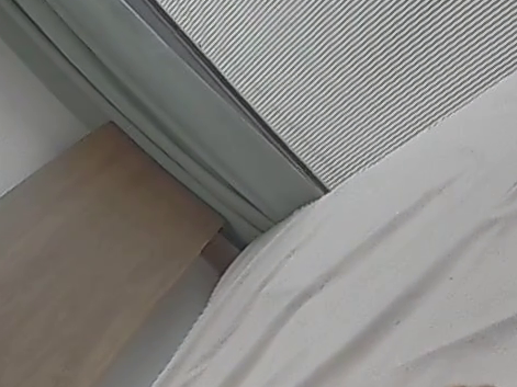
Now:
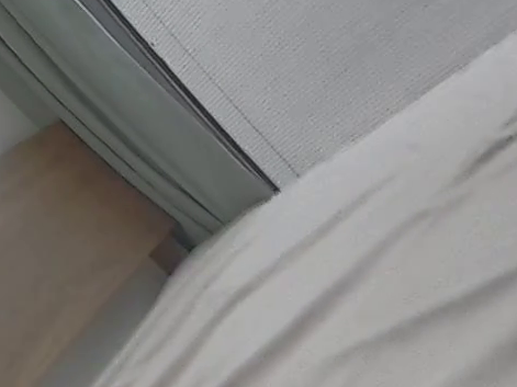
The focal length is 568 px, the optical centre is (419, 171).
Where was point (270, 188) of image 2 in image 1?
[319, 186]
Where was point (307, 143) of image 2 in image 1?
[348, 139]
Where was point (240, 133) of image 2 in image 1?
[289, 133]
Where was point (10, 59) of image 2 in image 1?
[61, 63]
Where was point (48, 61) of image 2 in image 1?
[100, 65]
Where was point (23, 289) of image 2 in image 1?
[81, 289]
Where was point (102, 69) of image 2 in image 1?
[154, 73]
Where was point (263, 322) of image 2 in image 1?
[333, 323]
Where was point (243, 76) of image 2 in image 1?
[291, 77]
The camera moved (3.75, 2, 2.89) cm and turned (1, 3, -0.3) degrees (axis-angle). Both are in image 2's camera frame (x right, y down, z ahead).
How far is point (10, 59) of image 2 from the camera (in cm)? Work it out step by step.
Match in image 1: (61, 63)
Lens distortion: too large to triangulate
Depth by eye ≈ 114.7 cm
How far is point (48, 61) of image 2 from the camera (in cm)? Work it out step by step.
Match in image 1: (100, 65)
Lens distortion: too large to triangulate
Depth by eye ≈ 112.5 cm
